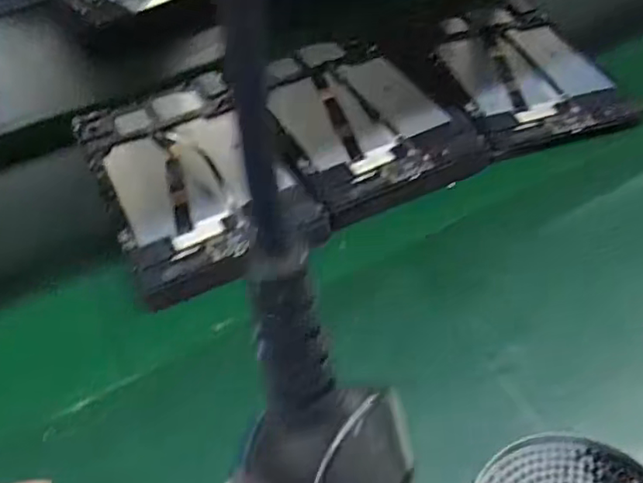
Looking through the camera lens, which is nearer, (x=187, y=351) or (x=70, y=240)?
(x=187, y=351)

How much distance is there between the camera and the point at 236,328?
0.414 meters

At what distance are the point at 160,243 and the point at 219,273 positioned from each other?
0.185 feet

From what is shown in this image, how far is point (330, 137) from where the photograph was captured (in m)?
0.513

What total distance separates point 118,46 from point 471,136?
40.6 cm

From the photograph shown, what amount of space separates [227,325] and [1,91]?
1.810 ft

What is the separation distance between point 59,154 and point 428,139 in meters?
0.353

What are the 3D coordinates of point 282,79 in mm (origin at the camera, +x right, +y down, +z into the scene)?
(-36, -150, 562)

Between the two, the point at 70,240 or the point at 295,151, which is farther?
the point at 70,240

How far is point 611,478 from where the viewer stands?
1.064ft

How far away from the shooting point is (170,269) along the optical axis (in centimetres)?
42.1

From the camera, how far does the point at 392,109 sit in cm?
52.6

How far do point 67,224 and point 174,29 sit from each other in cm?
25.1

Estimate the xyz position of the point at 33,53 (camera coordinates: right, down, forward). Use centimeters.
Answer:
(-37.4, -24.5, 78.8)

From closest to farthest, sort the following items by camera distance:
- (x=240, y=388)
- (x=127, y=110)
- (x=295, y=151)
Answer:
(x=240, y=388) → (x=295, y=151) → (x=127, y=110)

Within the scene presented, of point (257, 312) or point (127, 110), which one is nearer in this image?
point (257, 312)

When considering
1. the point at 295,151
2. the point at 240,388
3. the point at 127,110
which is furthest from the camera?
the point at 127,110

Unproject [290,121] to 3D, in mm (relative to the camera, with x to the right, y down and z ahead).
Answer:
(-27, -105, 528)

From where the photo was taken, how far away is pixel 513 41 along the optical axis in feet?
1.923

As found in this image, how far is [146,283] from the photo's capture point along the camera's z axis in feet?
1.398

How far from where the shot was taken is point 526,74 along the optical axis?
55.3 centimetres

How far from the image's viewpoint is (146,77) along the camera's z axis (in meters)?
0.683

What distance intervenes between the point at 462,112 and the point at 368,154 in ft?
0.320
